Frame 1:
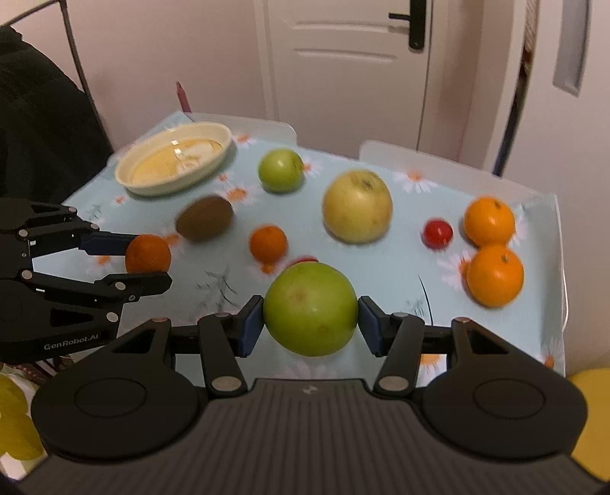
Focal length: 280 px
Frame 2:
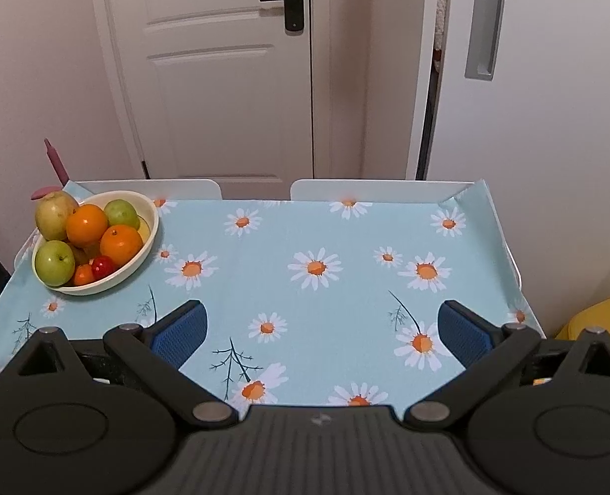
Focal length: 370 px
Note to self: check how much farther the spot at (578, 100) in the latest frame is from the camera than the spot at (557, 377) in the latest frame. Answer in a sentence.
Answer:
The spot at (578, 100) in the latest frame is 383 millimetres farther back.
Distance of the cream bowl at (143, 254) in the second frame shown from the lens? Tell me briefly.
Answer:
Roughly 422 millimetres.
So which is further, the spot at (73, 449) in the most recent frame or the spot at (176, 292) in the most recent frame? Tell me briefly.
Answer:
That's the spot at (176, 292) in the most recent frame.
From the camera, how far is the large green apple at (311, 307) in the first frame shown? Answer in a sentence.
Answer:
The camera is 115 millimetres from the large green apple at (311, 307) in the first frame shown.
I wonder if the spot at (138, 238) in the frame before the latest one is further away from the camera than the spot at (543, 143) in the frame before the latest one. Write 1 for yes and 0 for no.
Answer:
0
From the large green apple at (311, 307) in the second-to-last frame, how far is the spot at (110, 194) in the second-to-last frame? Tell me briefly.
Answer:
439 millimetres
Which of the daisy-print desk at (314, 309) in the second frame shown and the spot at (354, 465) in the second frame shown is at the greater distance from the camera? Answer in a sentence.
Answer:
That would be the daisy-print desk at (314, 309) in the second frame shown.
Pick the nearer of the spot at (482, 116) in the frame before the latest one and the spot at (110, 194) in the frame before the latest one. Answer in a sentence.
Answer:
The closer one is the spot at (110, 194) in the frame before the latest one.
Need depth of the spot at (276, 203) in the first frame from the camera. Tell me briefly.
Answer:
Its depth is about 339 millimetres.
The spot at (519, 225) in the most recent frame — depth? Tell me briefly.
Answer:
It's about 635 millimetres away.
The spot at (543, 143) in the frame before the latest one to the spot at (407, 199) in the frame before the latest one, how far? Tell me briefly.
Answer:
Close to 233 millimetres.
